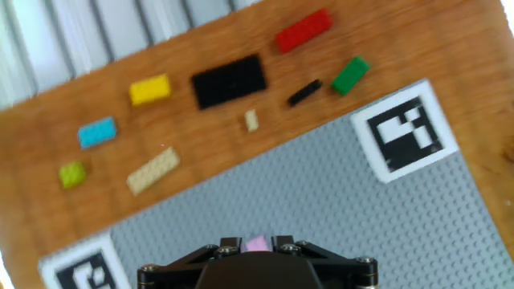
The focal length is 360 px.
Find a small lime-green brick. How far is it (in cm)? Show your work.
Pixel: (72, 172)
Endpoints: (60, 179), (84, 171)
Size in pixels = sqrt((84 - 60)^2 + (179 - 171)^2) = 25 px
True size: about 2.2 cm
Depth = focal length * true size / size in pixels = 360 * 2.2 / 25 = 31.7 cm
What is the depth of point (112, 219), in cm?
33.5
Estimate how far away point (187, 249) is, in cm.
32.9
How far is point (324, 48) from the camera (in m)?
0.322
